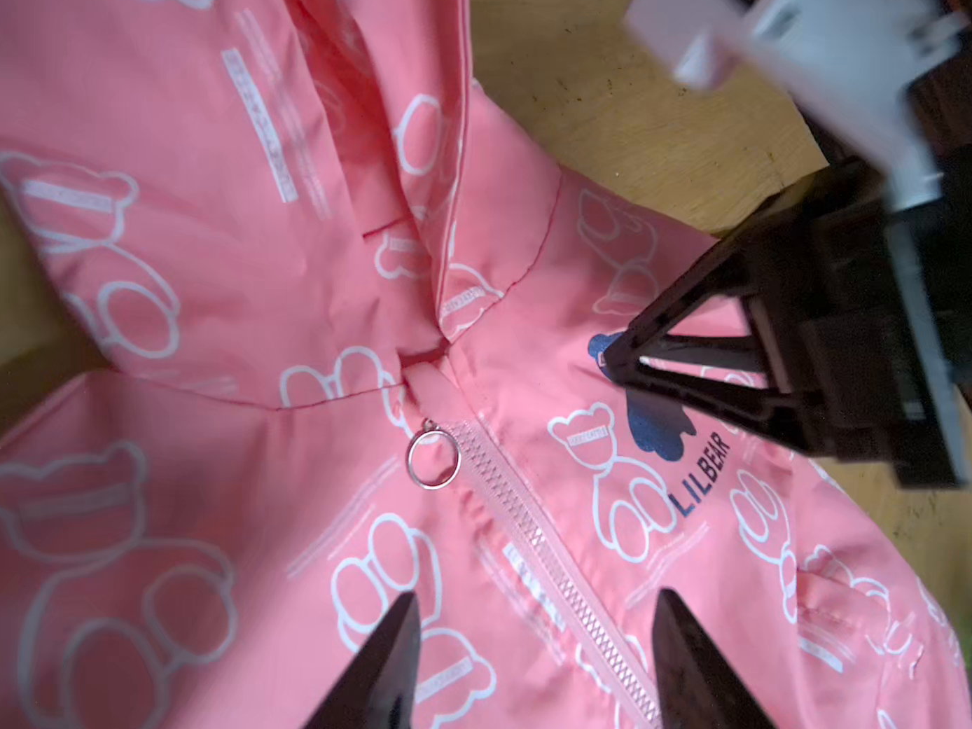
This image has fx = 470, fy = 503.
What depth would a depth sensor at the camera report for the pink fabric seen at 331,265?
1. 6.5cm
2. 16.1cm
3. 10.3cm
=> 2. 16.1cm
What's the fingertip-to-target distance if the target is the pale zipper teeth seen at 522,527?
1. 16.5cm
2. 4.1cm
3. 8.2cm
=> 3. 8.2cm
Which side would I find the pink fabric seen at 331,265 on relative to my fingers, left or right?
1. right
2. left
=> 2. left
up or down, gripper frame, gripper line to the pink fabric seen at 331,265, how far
1. up 3.7cm
2. down 3.7cm
=> 1. up 3.7cm
